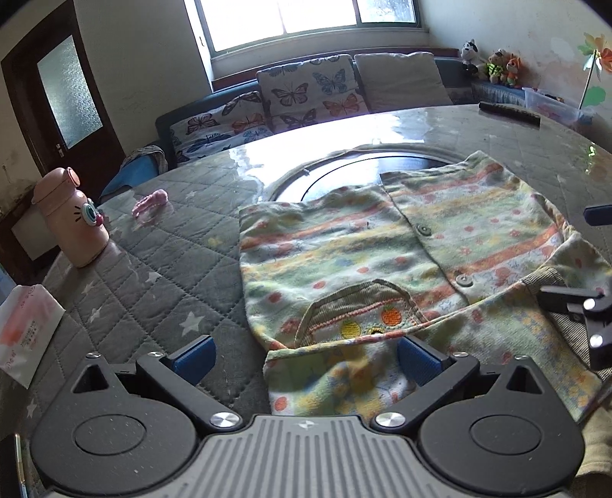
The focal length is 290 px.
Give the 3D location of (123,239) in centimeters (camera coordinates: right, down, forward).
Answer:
(-27.9, -4.5, 36.1)

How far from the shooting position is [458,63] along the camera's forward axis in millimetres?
1487

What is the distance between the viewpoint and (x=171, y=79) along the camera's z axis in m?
1.44

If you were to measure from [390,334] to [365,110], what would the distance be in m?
1.80

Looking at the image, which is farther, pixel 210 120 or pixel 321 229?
pixel 210 120

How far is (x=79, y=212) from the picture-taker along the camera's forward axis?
300mm

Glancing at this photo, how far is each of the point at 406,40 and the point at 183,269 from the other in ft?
9.77

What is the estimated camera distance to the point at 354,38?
1917 millimetres

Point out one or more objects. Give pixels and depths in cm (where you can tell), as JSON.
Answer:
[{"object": "dark remote", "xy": [509, 112], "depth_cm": 46.8}, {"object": "tissue pack", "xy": [27, 333]}, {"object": "round dark inset", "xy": [367, 172], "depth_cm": 34.7}, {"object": "pink hair clip", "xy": [150, 201], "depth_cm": 39.0}, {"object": "pink cartoon bottle", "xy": [73, 218], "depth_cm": 29.5}, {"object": "round quilted table", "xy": [161, 268], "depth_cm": 28.2}]

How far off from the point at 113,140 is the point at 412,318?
7.499ft

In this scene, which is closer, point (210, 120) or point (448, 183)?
point (448, 183)

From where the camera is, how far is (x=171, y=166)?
1521 mm

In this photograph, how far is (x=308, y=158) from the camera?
0.41m

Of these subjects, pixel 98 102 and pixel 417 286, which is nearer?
pixel 417 286

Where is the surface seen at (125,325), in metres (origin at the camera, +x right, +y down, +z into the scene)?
(-0.177, 0.054, 0.229)

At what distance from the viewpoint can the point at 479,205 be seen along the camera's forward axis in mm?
255

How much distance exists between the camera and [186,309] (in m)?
0.23

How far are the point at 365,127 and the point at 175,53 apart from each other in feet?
5.74
